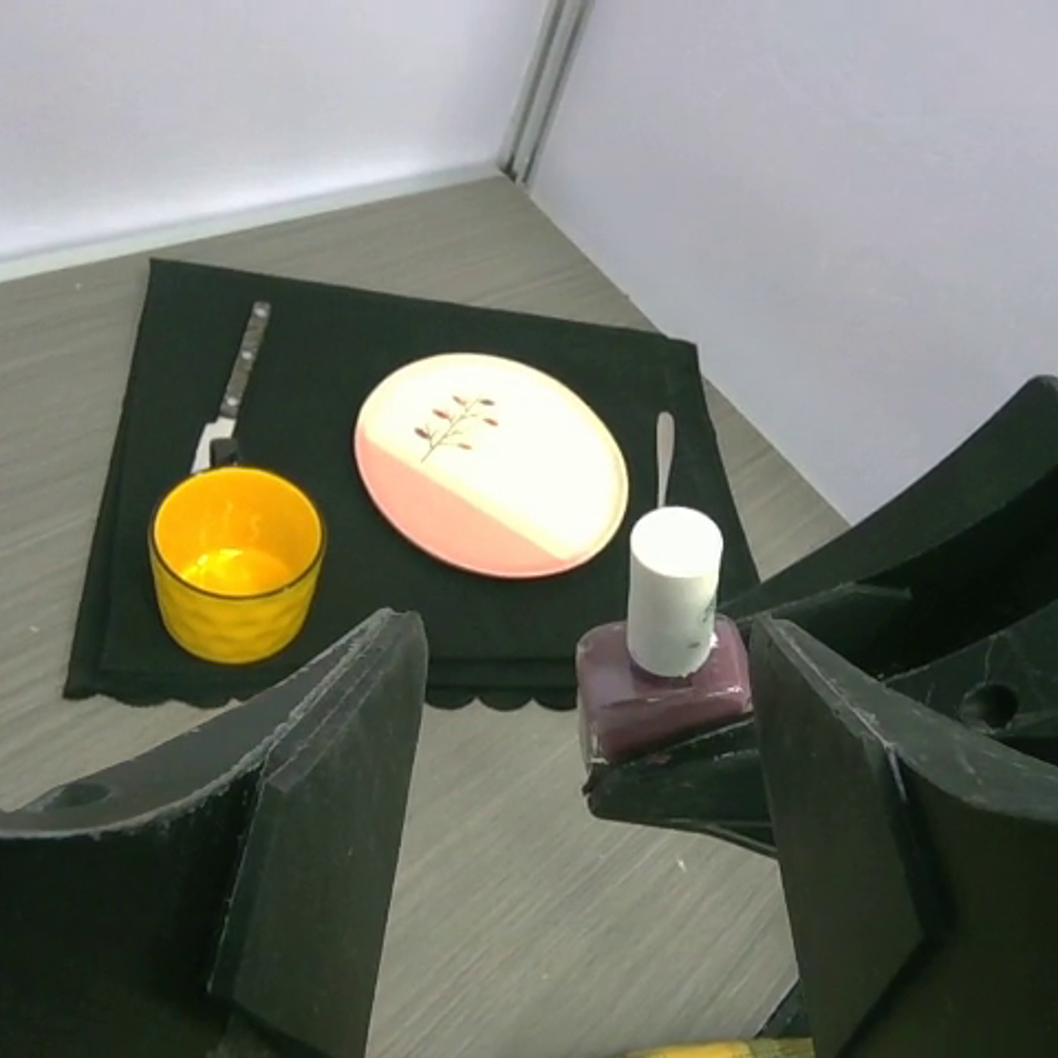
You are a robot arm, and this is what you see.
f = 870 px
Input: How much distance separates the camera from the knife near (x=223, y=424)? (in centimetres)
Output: 59.0
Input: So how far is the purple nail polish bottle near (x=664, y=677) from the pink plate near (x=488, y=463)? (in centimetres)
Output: 50.3
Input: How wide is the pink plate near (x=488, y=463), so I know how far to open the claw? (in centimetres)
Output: 20.8
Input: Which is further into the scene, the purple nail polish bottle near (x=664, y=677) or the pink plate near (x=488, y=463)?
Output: pink plate
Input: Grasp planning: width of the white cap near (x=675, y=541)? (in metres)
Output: 0.015
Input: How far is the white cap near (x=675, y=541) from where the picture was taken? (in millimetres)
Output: 146
